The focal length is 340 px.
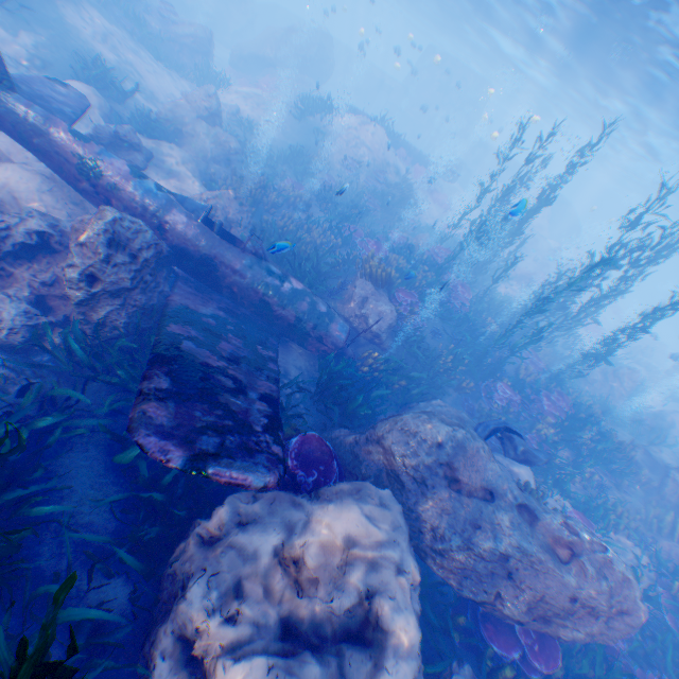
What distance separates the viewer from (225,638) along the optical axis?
12.6 feet

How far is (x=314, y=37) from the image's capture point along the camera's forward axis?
28734 millimetres

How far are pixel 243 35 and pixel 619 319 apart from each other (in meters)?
51.6

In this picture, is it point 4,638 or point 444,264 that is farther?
point 444,264

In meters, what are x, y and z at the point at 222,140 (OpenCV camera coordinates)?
(-4.90, -8.31, 14.18)

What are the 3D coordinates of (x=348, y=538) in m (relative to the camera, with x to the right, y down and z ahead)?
(0.12, 2.75, 4.69)

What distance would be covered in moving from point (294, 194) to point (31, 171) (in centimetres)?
958

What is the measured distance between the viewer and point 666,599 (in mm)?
8695

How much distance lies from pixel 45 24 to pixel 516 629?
74.7 feet

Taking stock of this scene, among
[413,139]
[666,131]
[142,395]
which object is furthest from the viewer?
[413,139]

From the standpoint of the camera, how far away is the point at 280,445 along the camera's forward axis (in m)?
4.49

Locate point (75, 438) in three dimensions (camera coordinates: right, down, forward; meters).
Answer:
(-4.13, 1.56, 5.32)

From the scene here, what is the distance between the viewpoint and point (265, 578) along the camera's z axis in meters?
4.35

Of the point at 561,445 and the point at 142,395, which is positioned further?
the point at 561,445

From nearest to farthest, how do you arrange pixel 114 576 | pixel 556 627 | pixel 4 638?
pixel 4 638
pixel 114 576
pixel 556 627

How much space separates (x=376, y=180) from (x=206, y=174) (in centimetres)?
1074

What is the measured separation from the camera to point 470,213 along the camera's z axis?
1249 inches

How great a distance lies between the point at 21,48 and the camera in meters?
11.3

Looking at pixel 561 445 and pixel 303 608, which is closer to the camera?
pixel 303 608

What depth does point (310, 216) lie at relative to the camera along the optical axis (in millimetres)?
15234

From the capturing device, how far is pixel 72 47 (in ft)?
41.4

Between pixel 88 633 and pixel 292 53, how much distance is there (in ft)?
115

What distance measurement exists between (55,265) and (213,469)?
19.7ft
